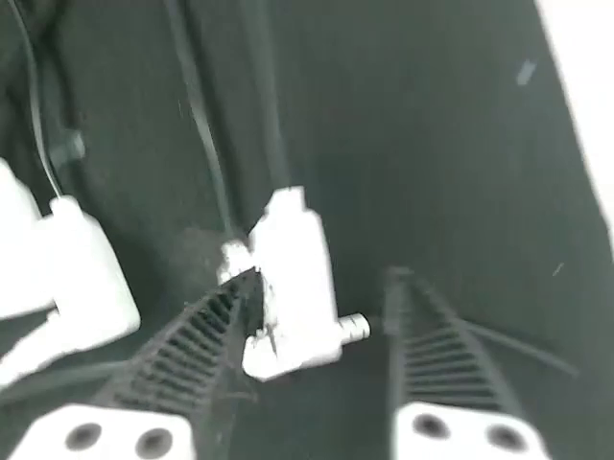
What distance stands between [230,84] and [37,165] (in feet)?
0.302

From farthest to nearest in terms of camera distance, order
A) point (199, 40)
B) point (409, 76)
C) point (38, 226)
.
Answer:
1. point (409, 76)
2. point (199, 40)
3. point (38, 226)

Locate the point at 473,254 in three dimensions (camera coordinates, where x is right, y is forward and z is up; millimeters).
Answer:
(93, 237, -16)

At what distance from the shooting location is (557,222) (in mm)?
251

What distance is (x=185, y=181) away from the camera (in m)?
0.203

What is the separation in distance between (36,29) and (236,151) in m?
0.101

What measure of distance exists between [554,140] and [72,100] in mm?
255

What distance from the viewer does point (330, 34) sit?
224 millimetres

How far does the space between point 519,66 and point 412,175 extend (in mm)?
95

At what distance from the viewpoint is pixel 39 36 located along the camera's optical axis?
7.58 inches

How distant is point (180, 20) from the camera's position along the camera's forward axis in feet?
0.671

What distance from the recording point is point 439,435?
7.5 cm

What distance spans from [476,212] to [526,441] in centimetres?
18.2

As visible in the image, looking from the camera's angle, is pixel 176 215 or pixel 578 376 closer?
pixel 176 215

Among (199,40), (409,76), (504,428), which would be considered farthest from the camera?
(409,76)

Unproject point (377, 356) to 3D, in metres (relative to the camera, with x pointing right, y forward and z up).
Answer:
(0.039, 0.225, -0.068)

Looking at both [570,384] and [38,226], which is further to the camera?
[570,384]

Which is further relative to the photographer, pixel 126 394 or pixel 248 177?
pixel 248 177

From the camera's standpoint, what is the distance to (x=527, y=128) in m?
0.249

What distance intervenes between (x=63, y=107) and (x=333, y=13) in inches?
5.43

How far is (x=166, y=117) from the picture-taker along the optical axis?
202 mm

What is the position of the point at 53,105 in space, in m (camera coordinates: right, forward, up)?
(-0.109, 0.192, 0.052)

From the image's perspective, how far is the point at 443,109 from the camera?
237mm
